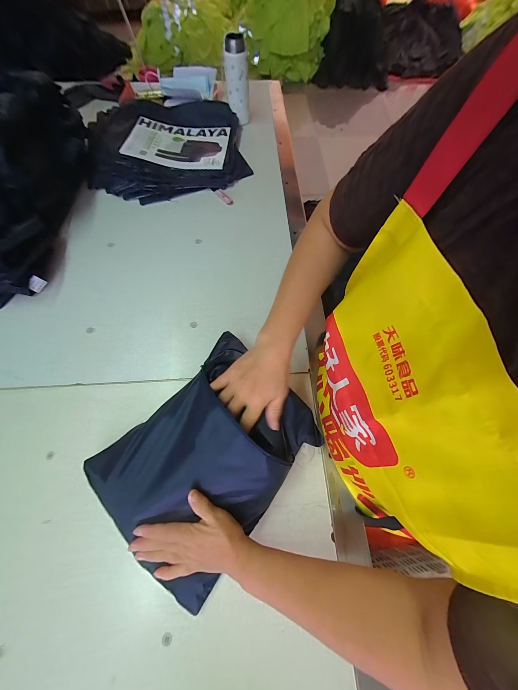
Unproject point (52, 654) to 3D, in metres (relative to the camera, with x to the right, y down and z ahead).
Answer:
(-0.278, 0.416, 0.319)

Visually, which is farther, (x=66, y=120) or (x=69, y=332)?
(x=66, y=120)

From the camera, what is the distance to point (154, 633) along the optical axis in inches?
12.74

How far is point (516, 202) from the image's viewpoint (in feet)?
0.438

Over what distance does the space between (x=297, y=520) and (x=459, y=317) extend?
1.226ft

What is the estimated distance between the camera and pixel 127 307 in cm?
54.1

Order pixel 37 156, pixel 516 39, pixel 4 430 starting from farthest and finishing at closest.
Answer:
pixel 37 156 > pixel 4 430 > pixel 516 39

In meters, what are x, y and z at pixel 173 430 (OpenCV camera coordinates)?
(-0.127, 0.127, 0.351)

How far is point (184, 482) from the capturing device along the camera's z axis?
324 millimetres

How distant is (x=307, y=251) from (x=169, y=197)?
539mm

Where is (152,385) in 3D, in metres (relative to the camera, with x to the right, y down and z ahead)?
(-0.207, 0.079, 0.461)

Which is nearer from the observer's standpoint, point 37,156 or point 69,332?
point 69,332

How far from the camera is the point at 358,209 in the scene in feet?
0.837

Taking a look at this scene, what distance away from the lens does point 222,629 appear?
0.326 meters

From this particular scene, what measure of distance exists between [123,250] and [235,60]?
0.633m

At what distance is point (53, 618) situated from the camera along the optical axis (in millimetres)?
333

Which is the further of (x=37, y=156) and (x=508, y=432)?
(x=37, y=156)

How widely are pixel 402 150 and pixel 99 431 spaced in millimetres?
563

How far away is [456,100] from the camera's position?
0.524 ft

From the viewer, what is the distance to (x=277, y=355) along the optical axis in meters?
0.319

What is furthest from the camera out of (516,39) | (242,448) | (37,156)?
(37,156)

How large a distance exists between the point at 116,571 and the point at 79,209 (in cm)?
80.3

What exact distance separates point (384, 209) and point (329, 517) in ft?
1.427
